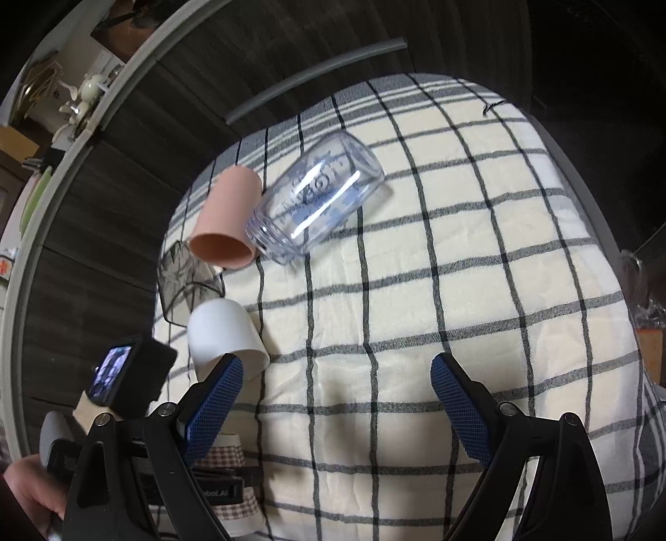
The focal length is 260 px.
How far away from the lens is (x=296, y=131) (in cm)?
32.6

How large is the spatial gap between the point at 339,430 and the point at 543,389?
6.32 inches

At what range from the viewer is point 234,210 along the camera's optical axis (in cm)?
23.8

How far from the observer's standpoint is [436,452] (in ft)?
0.485

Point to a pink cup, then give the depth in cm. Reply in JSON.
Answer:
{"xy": [227, 221], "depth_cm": 22.8}

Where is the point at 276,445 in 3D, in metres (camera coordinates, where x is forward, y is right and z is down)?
(0.197, -0.055, 0.145)

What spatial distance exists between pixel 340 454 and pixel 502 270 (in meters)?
0.193

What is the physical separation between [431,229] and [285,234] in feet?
0.401

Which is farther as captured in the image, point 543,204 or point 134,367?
point 543,204

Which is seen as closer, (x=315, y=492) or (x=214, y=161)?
(x=315, y=492)

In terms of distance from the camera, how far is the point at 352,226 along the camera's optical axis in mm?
236

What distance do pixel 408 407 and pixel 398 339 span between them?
5.3 centimetres

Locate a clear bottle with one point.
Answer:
(316,200)

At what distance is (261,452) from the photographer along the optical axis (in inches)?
7.86

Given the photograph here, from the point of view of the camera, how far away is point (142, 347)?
0.106m

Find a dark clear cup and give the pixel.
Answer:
(183,283)

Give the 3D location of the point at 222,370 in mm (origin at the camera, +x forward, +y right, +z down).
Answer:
(93, -47, 34)

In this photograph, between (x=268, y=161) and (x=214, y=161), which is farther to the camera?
(x=214, y=161)

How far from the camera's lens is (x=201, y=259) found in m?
0.260

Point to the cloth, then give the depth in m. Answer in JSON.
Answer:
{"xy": [458, 271], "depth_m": 0.184}

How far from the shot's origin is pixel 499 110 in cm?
20.3
